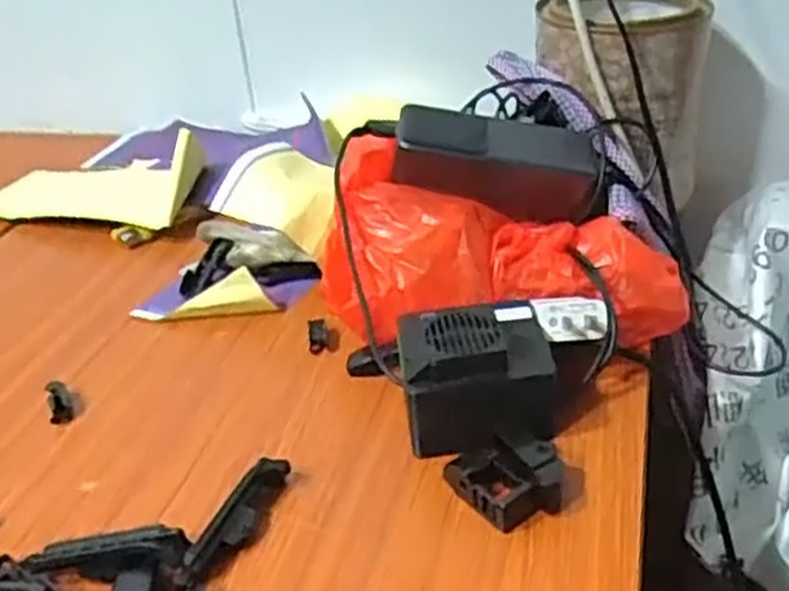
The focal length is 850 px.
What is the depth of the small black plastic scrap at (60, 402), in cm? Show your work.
Edges: (56, 380), (64, 424)
True size ≈ 2.5 cm
Size in the image = √((64 − 56)² + (424 − 380)²) = 45 px
Distance from the camera = focal length × true size ÷ size in the image = 850 × 2.5 ÷ 45 = 47.2 cm
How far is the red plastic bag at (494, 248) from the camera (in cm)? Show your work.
Edges: (327, 232), (690, 312)
True size ≈ 22.2 cm
Size in the image = √((690 − 327)² + (312 − 232)²) = 372 px
Distance from the camera = focal length × true size ÷ size in the image = 850 × 22.2 ÷ 372 = 50.7 cm
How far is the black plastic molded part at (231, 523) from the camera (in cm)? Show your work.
Edges: (285, 459), (187, 590)
True size ≈ 7.6 cm
Size in the image = √((285 − 187)² + (590 − 459)²) = 164 px
Distance from the camera = focal length × true size ÷ size in the image = 850 × 7.6 ÷ 164 = 39.4 cm
